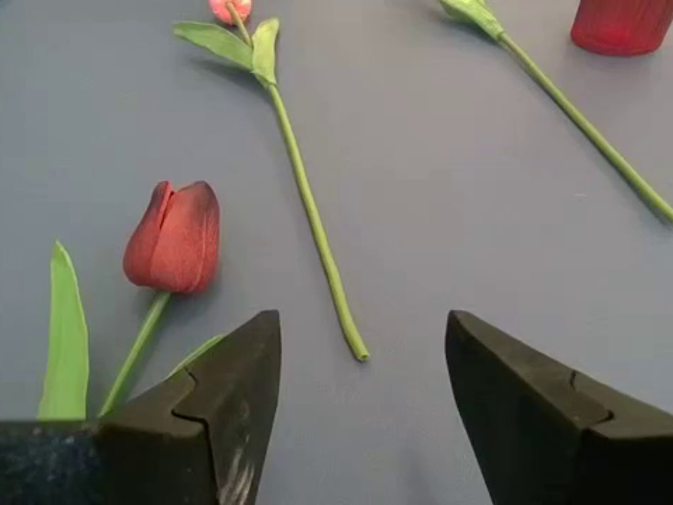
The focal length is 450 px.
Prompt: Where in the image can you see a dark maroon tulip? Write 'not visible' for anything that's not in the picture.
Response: x=174, y=237

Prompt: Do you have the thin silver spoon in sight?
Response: No

